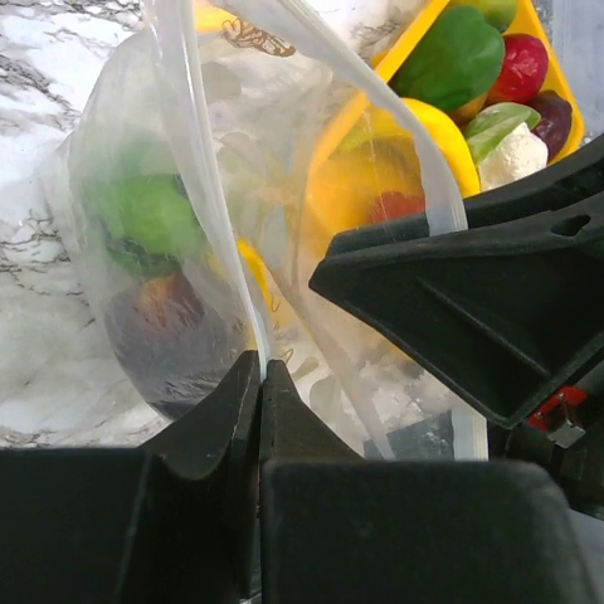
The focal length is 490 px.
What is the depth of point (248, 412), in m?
0.100
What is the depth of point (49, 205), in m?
0.306
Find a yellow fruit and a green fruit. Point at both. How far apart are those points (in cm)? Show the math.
Yellow fruit: pixel (442, 128), depth ≈ 40.8 cm
Green fruit: pixel (456, 62), depth ≈ 41.1 cm
Difference in the image plane ≈ 5.9 cm
Depth difference = 41.1 − 40.8 = 0.3 cm
Total distance = √(difference in the image plane² + depth difference²) = √(5.9² + 0.3²) = 5.9 cm
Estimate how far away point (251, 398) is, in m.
0.108
